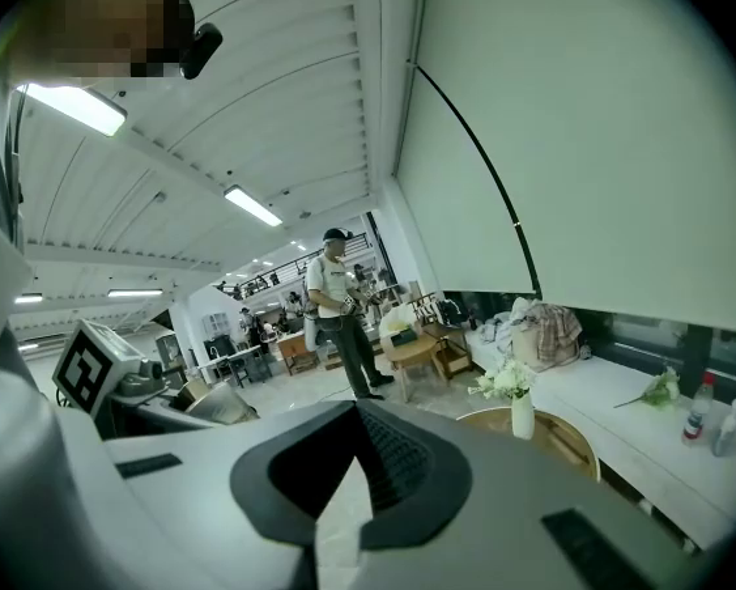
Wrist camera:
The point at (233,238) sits 327cm from the camera.
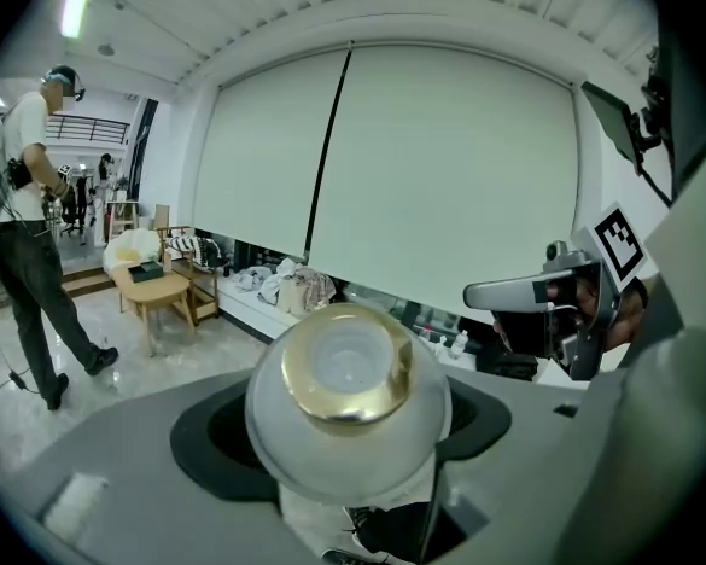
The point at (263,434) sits 6cm from the camera.
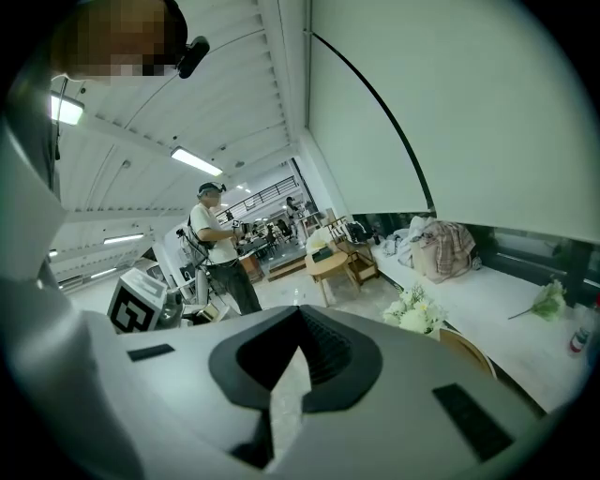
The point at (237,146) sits 251cm from the camera.
